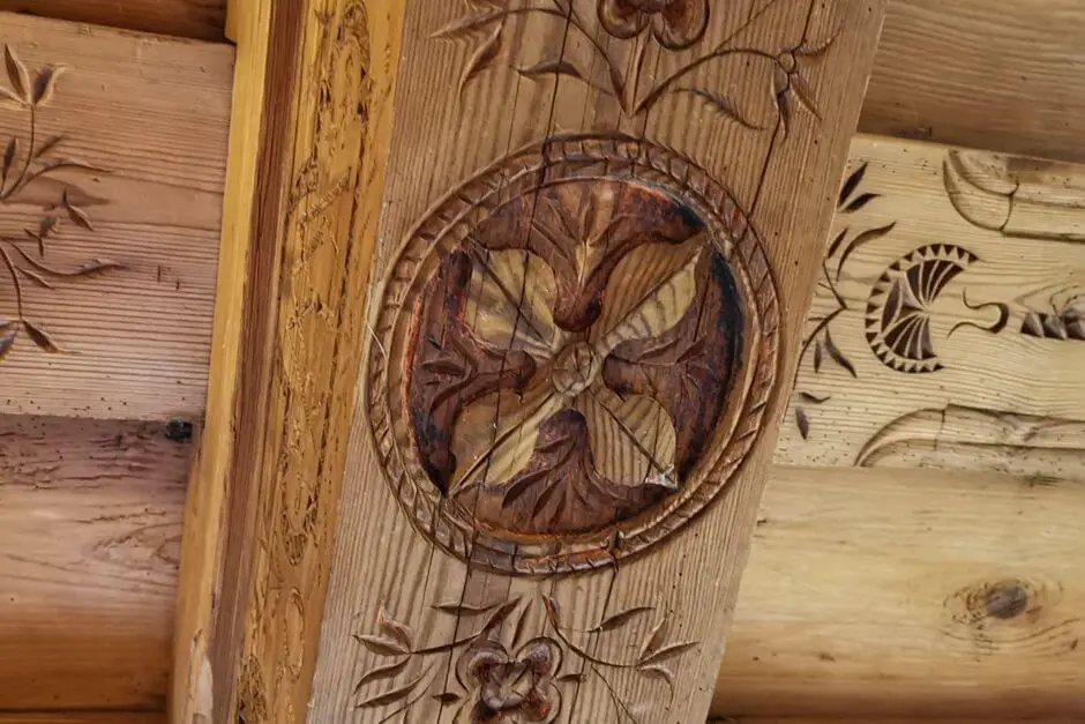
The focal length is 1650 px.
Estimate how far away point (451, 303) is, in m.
0.837
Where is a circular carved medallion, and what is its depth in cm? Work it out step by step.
Location: (573, 355)
Edges: (448, 549), (694, 168)
Apparent size = √((694 − 448)² + (549 − 168)²) = 454 px
Physical size ≈ 23.6 cm
Depth = focal length × physical size ÷ apparent size = 1650 × 23.6 ÷ 454 = 85.8 cm
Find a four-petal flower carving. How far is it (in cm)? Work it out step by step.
Location: (570, 375)
Edges: (510, 502), (637, 246)
Apparent size = √((637 − 510)² + (502 − 246)²) = 286 px
Physical size ≈ 14.9 cm
Depth = focal length × physical size ÷ apparent size = 1650 × 14.9 ÷ 286 = 86.0 cm
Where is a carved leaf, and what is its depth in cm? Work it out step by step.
Location: (649, 292)
Edges: (596, 353), (701, 234)
Apparent size = √((701 − 596)² + (353 − 234)²) = 159 px
Physical size ≈ 8.2 cm
Depth = focal length × physical size ÷ apparent size = 1650 × 8.2 ÷ 159 = 85.1 cm
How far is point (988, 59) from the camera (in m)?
1.104
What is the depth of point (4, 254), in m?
1.019
